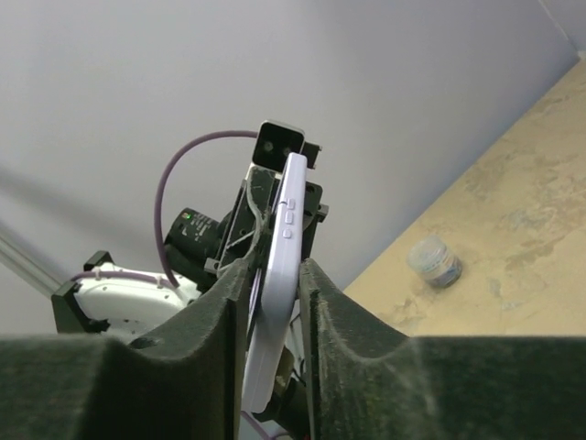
depth check: the surface at x=528, y=329 beyond the surface at x=17, y=254? No
What's the depth of the surface at x=185, y=323 in this frame? Say it as you would aloud. Eighty-five millimetres
Distance of the surface at x=51, y=252 from the lens? Say it as you would aloud. Seven hundred fifty-five millimetres
